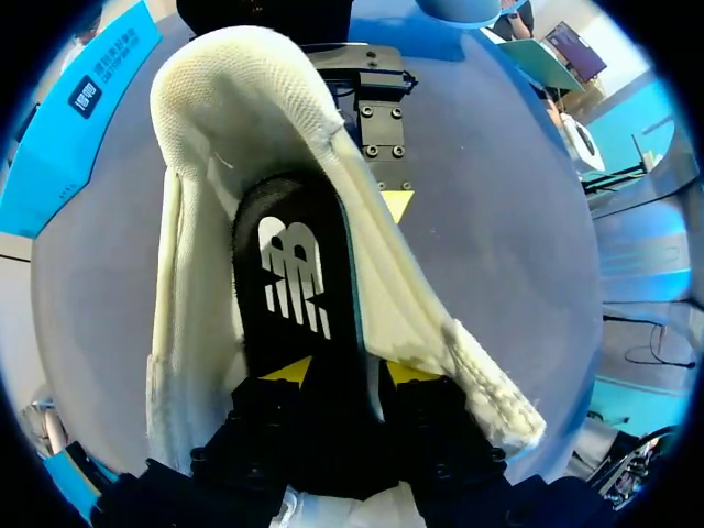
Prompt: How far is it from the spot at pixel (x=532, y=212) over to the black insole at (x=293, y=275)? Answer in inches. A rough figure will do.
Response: About 9 in.

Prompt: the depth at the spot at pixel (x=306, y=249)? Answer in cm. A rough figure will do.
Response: I'd estimate 11 cm.

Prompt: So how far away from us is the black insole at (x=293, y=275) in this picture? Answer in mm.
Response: That's 109 mm.

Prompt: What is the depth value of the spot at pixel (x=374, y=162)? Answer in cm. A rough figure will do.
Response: Maybe 9 cm.

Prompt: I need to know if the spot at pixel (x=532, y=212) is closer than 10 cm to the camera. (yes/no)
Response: no

